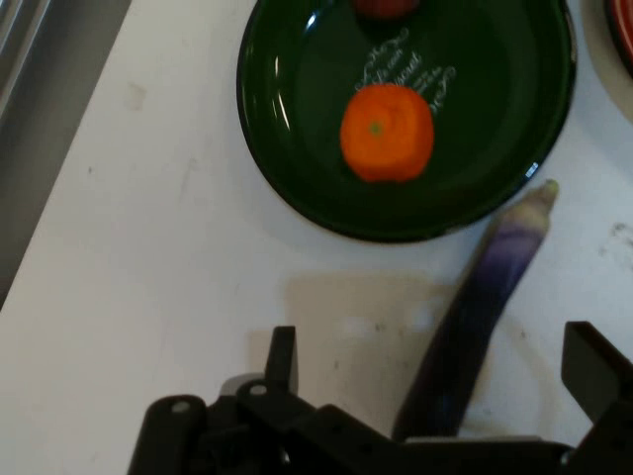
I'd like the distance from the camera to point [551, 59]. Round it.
0.39 meters.
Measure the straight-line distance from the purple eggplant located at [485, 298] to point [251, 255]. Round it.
0.17 meters.
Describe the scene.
A robot gripper is held over a stained white surface where a long, dark purple eggplant lies. Above it is a shiny green dish with white lettering, holding an orange item and a reddish one at the top edge. Part of a red object shows in the upper right corner.
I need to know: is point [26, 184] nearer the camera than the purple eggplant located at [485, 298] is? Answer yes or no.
No.
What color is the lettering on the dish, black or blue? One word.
White
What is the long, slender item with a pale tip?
An eggplant
